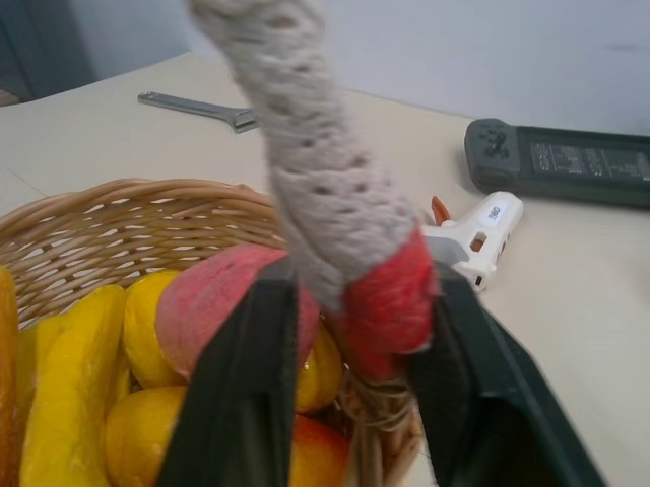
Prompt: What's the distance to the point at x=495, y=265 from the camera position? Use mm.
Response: The point at x=495, y=265 has a depth from the camera of 256 millimetres.

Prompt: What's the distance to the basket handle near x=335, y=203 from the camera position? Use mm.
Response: The basket handle near x=335, y=203 has a depth from the camera of 59 millimetres.

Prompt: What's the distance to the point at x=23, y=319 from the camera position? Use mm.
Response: The point at x=23, y=319 has a depth from the camera of 195 millimetres.

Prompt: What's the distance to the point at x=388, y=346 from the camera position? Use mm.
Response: The point at x=388, y=346 has a depth from the camera of 68 millimetres.

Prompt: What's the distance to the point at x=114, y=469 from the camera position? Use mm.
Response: The point at x=114, y=469 has a depth from the camera of 155 millimetres.

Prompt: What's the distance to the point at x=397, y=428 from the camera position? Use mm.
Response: The point at x=397, y=428 has a depth from the camera of 98 millimetres.

